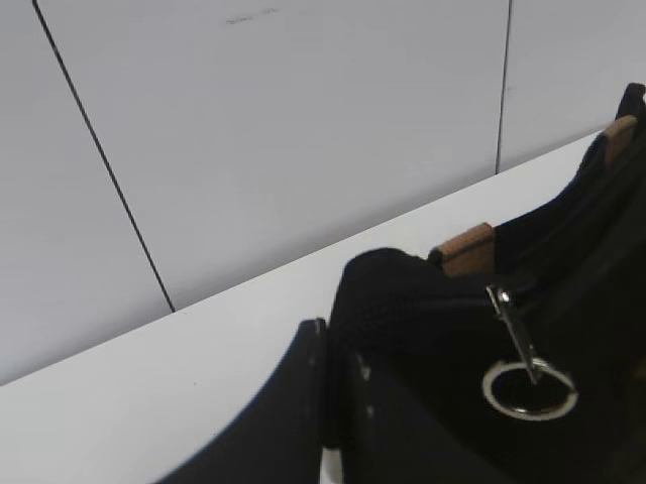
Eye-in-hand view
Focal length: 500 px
How far into the scene is pixel (417, 108), counting from the camera?
A: 197 millimeters
B: 311 millimeters
C: 489 millimeters
-> C: 489 millimeters
Could you estimate how far pixel (199, 366) is from the camera?
A: 700 millimeters
B: 385 millimeters
-> B: 385 millimeters
Depth estimate for pixel (24, 64), please.
A: 150 millimeters
B: 323 millimeters
-> B: 323 millimeters
In terms of distance to the camera, which is greater: pixel (263, 136) or pixel (540, 197)?
A: pixel (263, 136)
B: pixel (540, 197)
-> B: pixel (540, 197)
